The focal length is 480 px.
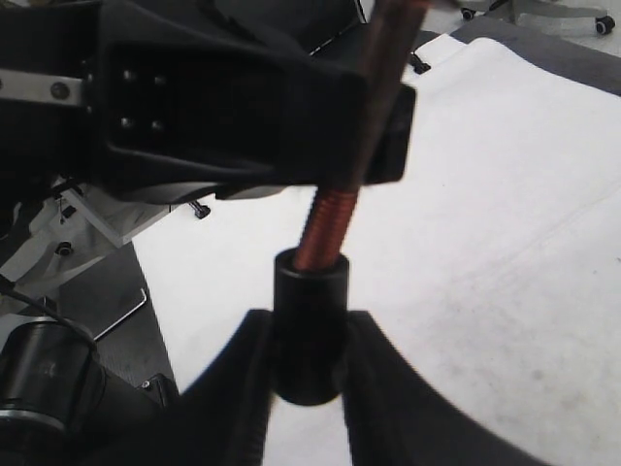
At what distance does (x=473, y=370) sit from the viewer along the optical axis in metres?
0.405

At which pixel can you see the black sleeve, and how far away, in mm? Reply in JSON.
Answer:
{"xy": [310, 321], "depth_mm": 107}

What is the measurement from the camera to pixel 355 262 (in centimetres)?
53.1

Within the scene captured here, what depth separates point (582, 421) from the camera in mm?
351

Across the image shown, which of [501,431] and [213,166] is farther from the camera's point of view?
[501,431]

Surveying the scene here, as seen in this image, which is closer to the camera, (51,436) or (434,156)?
(51,436)

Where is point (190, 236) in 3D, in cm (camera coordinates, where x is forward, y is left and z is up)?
(67.6, 17.5, -3.4)

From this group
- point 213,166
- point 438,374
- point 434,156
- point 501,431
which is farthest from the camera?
point 434,156

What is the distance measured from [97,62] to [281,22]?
4.895 ft

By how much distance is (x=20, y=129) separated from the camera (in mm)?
121

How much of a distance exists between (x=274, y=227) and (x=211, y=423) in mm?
554

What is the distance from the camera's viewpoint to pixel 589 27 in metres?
1.757

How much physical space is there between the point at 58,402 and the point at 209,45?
1.267ft

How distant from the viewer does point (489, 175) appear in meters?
0.543

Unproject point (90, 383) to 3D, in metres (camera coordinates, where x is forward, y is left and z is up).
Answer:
(0.412, 0.192, -0.148)

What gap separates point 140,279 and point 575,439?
534 mm

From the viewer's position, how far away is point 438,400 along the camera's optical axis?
7.8 centimetres

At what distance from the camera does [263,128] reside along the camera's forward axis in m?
0.093
